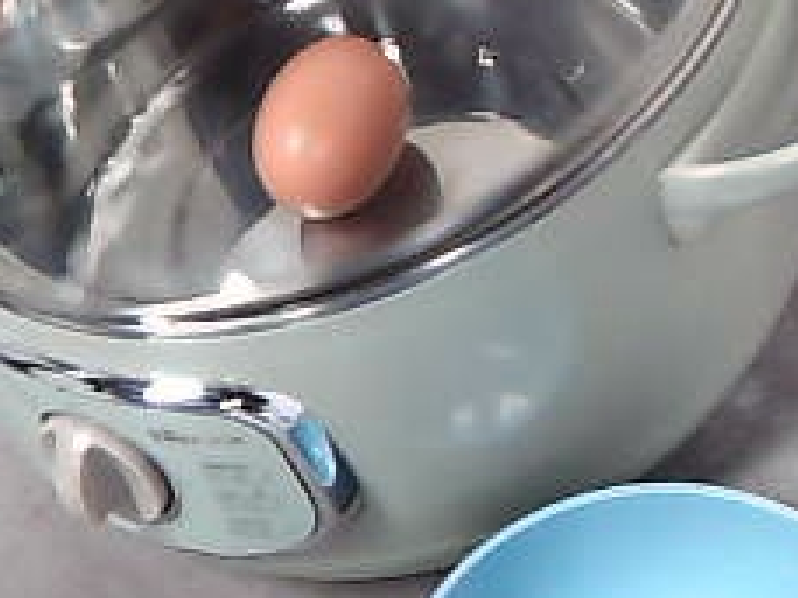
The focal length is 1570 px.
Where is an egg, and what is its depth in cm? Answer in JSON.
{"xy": [341, 106], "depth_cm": 44.9}
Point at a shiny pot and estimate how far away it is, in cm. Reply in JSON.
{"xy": [253, 386], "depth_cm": 36.9}
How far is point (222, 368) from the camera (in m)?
0.366
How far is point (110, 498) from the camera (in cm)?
41.5
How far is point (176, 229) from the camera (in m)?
0.520
